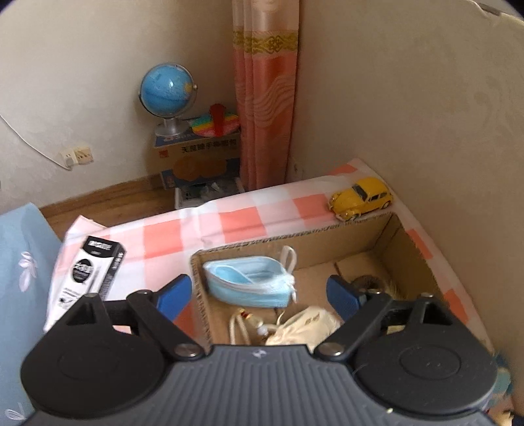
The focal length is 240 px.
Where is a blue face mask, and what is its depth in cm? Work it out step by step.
Position in the image: (255, 281)
Endpoints: (209, 292), (292, 275)
Size in the image = √((292 − 209)² + (292 − 275)²) = 85 px
Real size ≈ 8.1 cm
Depth = focal length × real size / size in the image = 240 × 8.1 / 85 = 22.9 cm
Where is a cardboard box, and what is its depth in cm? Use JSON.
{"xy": [188, 159], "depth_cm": 87.9}
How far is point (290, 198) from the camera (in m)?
0.368
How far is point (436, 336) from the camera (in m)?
0.052
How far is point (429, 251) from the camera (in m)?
0.298
